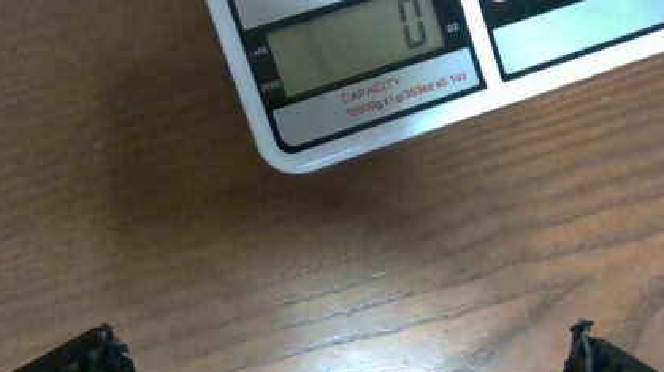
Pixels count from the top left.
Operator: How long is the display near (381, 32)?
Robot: 5.1cm
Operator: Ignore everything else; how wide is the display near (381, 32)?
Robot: 2.0cm
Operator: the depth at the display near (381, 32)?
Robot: 15.6cm
